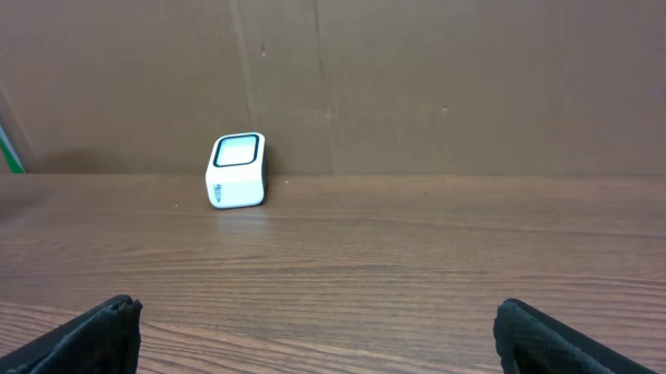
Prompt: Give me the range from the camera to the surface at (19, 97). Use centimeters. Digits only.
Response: 77.7

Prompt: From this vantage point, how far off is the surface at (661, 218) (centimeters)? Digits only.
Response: 43.9

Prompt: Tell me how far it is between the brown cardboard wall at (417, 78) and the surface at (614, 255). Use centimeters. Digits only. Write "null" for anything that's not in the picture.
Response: 34.4

